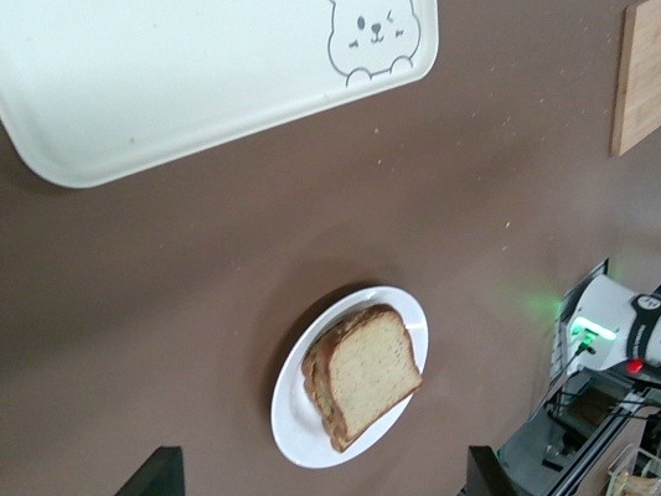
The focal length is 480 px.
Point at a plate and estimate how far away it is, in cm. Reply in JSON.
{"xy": [297, 424], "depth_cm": 52.8}
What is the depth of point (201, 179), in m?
0.380
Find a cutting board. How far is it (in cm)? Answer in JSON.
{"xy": [660, 24], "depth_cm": 78.2}
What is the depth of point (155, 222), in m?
0.368
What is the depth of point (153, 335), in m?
0.397
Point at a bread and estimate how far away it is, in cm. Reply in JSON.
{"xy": [360, 371], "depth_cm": 49.6}
